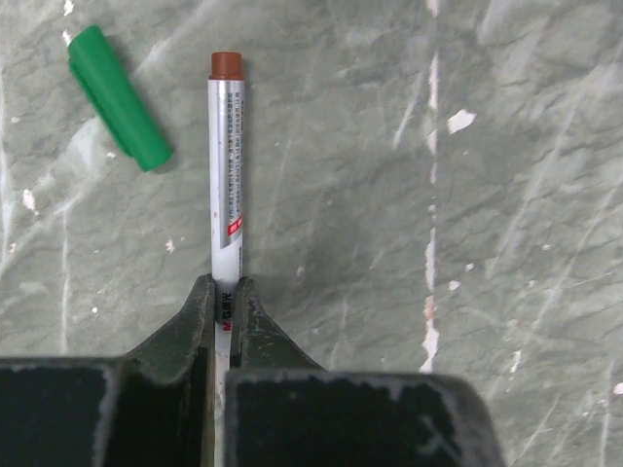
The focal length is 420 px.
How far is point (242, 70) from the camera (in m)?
0.13
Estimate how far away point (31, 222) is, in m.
0.14
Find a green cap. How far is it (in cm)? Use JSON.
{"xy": [100, 75], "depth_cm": 11.8}
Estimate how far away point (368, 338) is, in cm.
16.4
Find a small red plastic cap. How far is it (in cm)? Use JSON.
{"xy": [226, 60], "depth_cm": 12.0}
